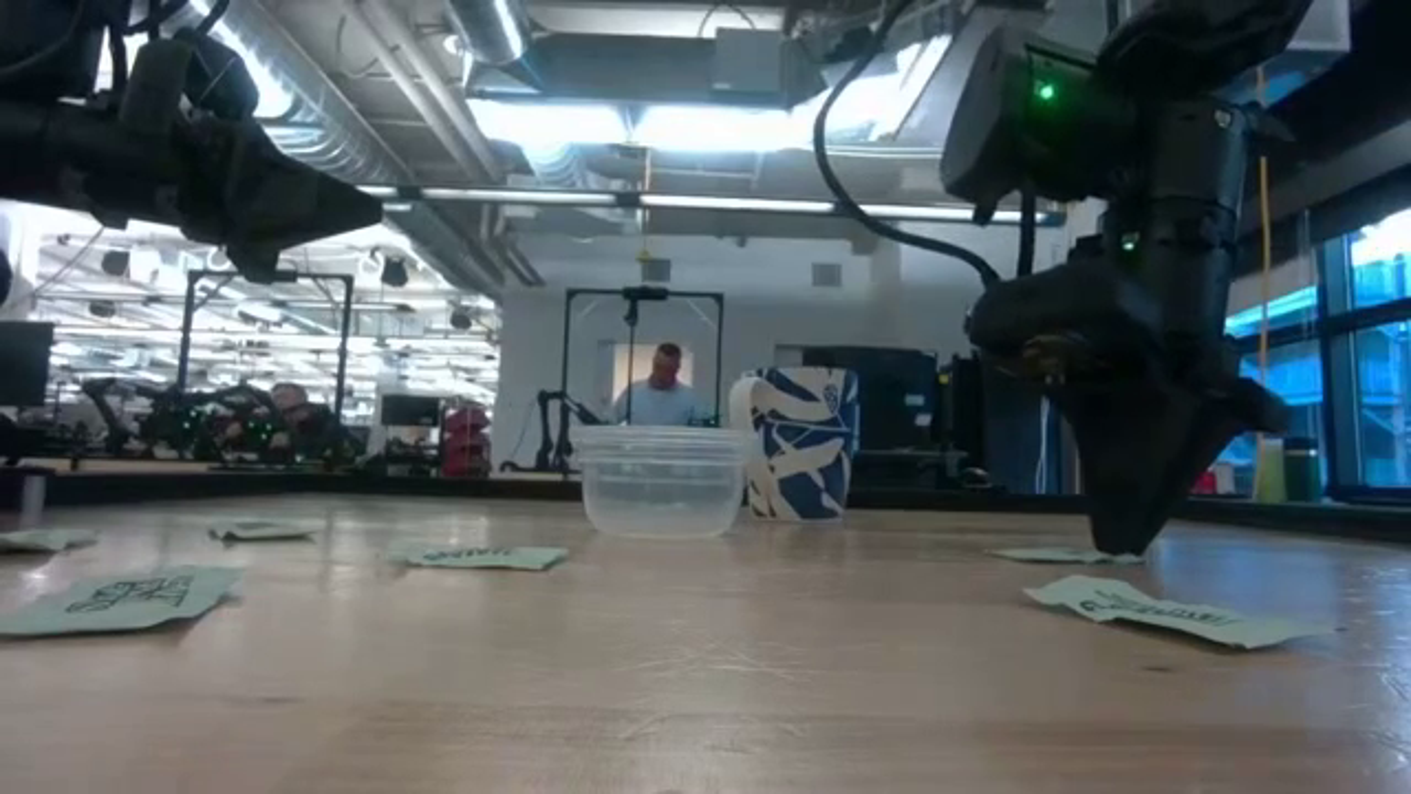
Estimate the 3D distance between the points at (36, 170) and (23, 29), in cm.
7.3
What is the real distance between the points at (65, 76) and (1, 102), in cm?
4.1
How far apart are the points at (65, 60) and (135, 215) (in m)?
0.085
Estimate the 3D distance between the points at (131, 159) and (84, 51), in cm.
7.7
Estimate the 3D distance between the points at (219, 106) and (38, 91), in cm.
8.7
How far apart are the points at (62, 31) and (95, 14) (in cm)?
2.5
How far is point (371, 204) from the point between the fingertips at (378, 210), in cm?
0.8
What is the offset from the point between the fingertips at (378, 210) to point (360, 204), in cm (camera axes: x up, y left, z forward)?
0.1, 0.6, -1.1
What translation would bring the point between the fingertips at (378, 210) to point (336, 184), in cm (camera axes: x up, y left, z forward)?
1.1, 1.7, -1.6
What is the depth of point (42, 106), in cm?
37.3
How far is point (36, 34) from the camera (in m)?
0.374
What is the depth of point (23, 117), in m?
0.367
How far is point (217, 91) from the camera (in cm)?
41.7
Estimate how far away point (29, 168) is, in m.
0.370
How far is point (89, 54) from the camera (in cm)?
39.8
